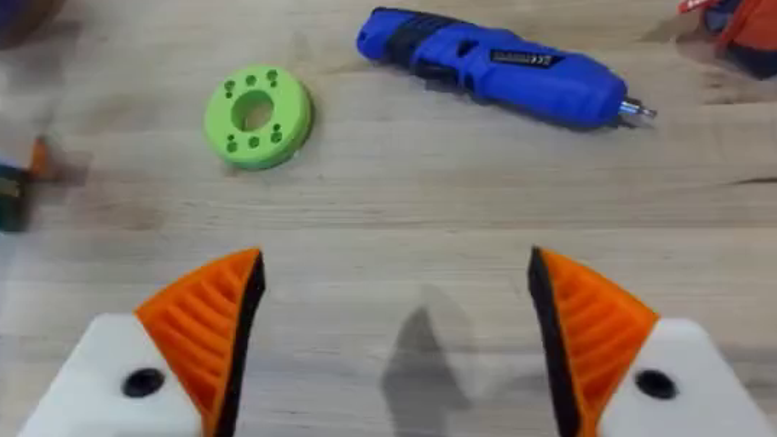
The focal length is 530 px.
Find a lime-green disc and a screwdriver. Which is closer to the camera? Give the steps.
Lime-green disc: pixel (262, 94), depth ≈ 43.9 cm
Screwdriver: pixel (549, 81), depth ≈ 36.4 cm
Comparison: 36.4 < 43.9
Closer: screwdriver
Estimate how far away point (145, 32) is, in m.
0.503
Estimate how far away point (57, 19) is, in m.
0.530
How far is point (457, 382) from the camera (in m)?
0.366
